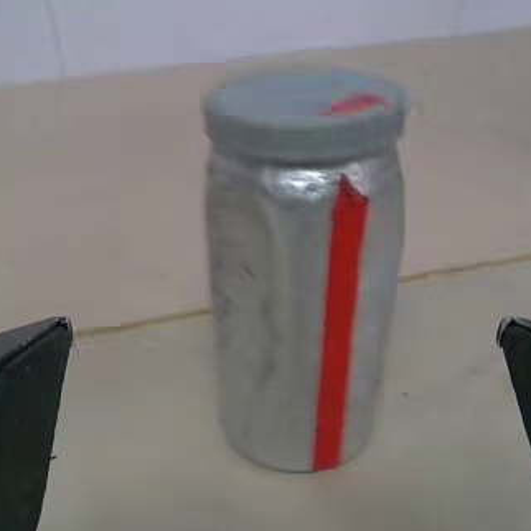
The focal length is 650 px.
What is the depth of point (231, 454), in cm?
21.2
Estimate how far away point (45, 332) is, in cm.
9.2
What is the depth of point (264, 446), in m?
0.202
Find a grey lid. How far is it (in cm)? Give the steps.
Pixel: (300, 114)
Endpoints: (205, 116), (404, 116)
Size in the image = 404 - 205 = 199 px
Actual size ≈ 4.8 cm
Distance = focal length · actual size / size in the image = 650 · 4.8 / 199 = 15.7 cm
